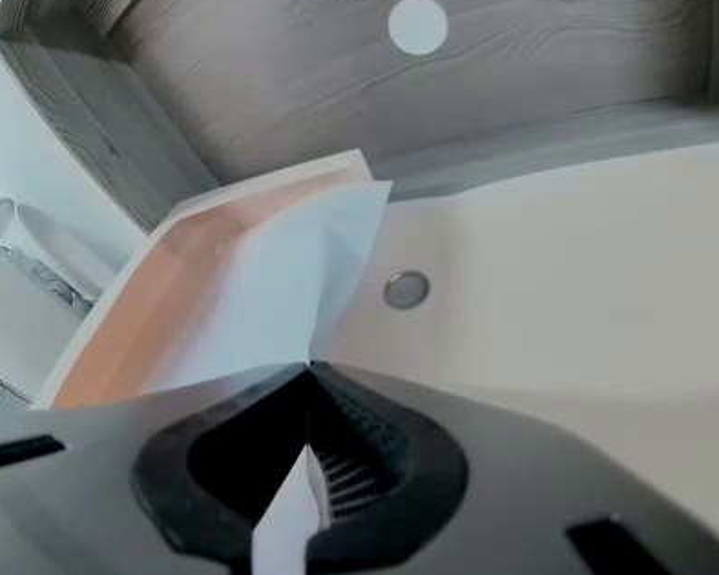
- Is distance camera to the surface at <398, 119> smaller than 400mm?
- yep
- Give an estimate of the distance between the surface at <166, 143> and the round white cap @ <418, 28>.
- 308mm
